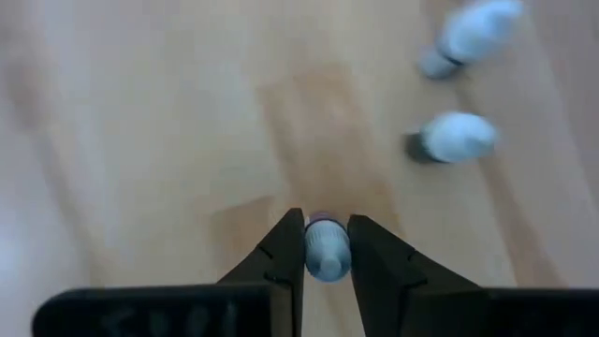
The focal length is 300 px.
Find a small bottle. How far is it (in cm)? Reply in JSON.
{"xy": [456, 139], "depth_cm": 10.0}
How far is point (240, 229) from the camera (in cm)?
13.9
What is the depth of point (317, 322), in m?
0.139
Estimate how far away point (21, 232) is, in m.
0.139
